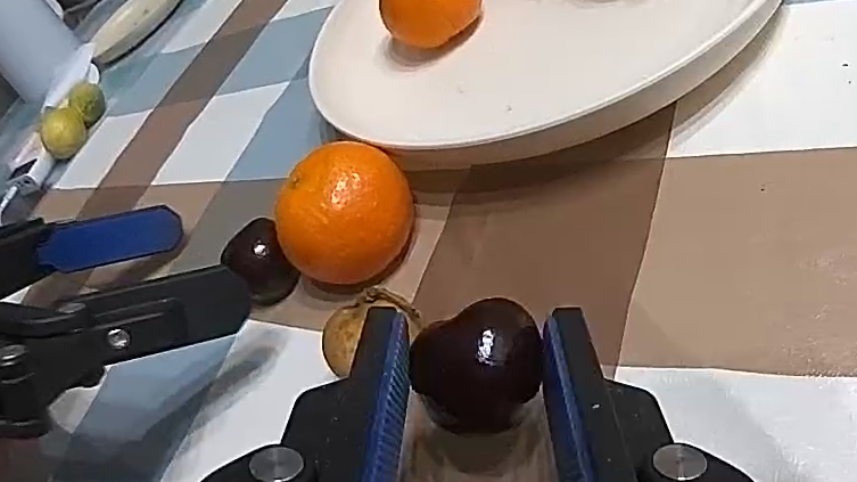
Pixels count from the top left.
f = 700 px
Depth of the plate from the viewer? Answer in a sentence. The distance from the camera to the plate is 9.3 inches.
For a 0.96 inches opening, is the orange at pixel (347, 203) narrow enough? Nope.
